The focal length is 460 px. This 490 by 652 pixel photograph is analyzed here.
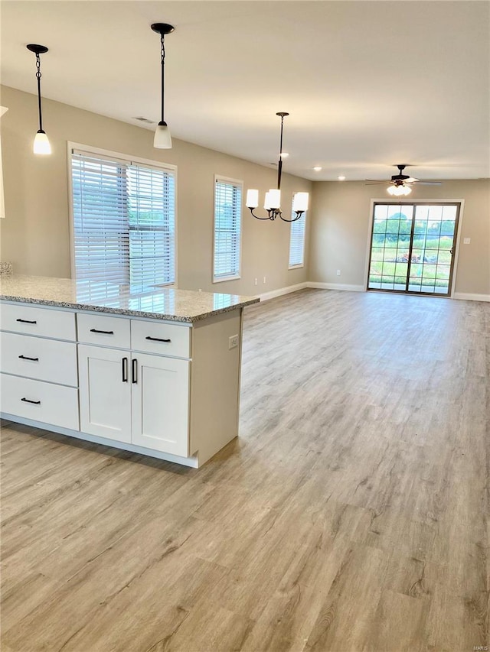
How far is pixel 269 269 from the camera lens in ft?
30.1

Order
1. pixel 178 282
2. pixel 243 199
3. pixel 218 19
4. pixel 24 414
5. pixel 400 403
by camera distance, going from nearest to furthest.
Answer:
pixel 218 19, pixel 24 414, pixel 400 403, pixel 178 282, pixel 243 199

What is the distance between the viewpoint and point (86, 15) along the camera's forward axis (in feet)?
8.25

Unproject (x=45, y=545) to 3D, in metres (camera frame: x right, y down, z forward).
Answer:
(-0.89, 0.98, 2.06)

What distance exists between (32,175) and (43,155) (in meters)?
0.22

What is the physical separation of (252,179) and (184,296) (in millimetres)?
5575

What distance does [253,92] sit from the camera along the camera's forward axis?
380 cm

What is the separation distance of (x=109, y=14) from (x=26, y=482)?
2595 mm

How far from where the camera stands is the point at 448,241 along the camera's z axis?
9883 millimetres

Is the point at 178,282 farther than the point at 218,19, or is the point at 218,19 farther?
the point at 178,282

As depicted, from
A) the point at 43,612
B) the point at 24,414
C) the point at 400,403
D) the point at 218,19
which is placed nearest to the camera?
the point at 43,612

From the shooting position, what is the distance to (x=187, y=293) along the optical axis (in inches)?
126

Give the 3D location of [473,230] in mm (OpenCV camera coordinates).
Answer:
(4746, -1987, 9594)

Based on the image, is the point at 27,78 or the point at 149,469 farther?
the point at 27,78

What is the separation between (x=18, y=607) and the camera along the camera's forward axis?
172cm

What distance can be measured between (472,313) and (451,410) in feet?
17.1

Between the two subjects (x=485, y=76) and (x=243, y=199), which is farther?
(x=243, y=199)

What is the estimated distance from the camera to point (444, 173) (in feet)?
27.8

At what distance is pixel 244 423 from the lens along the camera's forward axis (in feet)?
11.4

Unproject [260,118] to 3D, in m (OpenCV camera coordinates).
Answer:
(0.16, -2.11, 4.70)

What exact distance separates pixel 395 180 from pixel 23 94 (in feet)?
19.1

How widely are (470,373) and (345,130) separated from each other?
2.93 m

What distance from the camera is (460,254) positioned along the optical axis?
9773 millimetres
